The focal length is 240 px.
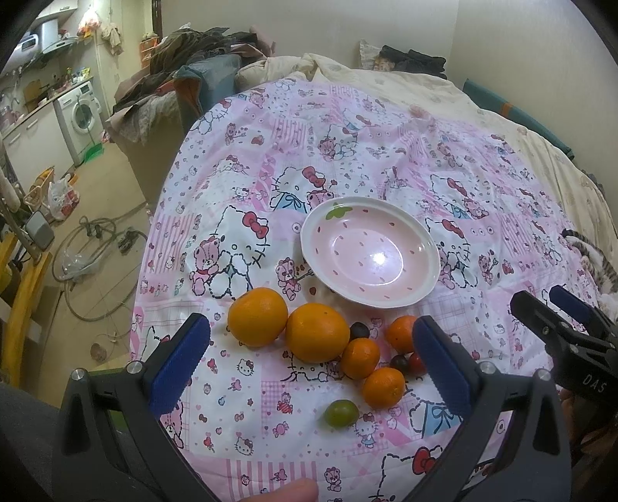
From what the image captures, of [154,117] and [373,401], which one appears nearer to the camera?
[373,401]

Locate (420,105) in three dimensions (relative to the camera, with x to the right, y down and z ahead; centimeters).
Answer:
(50.4, -65.8, 84.8)

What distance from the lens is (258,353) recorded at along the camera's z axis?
0.22 meters

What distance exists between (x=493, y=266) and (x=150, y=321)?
53.4cm

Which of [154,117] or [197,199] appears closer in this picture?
[197,199]

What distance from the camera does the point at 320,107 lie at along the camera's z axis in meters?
0.57

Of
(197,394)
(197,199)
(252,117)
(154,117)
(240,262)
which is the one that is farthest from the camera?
(154,117)

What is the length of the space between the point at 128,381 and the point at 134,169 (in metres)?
0.96

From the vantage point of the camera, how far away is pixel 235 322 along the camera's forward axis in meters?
0.21

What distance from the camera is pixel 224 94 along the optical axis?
1.595ft

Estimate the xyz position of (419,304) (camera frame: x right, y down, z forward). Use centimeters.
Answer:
(14.0, 6.8, 27.6)

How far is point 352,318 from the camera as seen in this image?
0.879 ft

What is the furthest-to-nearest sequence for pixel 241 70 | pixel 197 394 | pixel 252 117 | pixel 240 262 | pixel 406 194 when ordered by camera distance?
pixel 241 70, pixel 252 117, pixel 406 194, pixel 240 262, pixel 197 394

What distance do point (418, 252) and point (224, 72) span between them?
62.5cm

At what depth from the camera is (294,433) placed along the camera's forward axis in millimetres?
174

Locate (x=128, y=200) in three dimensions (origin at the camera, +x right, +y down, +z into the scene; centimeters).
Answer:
(-104.4, -28.9, 106.7)

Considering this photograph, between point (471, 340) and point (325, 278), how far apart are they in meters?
0.21

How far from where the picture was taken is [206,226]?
0.31m

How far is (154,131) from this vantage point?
574 mm

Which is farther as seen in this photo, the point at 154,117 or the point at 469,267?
the point at 154,117

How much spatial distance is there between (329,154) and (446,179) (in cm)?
26.9

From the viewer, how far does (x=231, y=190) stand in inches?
13.70

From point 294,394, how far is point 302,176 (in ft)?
1.12
